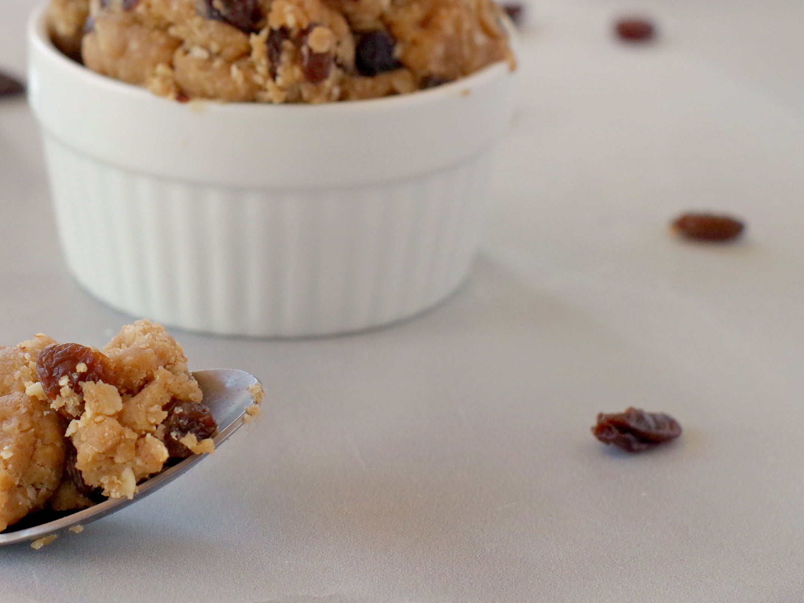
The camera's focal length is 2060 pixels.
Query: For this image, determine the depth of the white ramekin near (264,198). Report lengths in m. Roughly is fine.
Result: 0.37m
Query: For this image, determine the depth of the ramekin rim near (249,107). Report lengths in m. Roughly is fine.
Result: 0.36m
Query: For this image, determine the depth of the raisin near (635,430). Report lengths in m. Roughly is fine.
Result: 0.35m
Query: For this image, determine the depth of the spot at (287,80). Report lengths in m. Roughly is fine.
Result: 0.36m
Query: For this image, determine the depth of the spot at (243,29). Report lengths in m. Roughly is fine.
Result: 0.36m
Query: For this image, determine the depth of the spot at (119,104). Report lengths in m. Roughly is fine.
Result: 0.37m
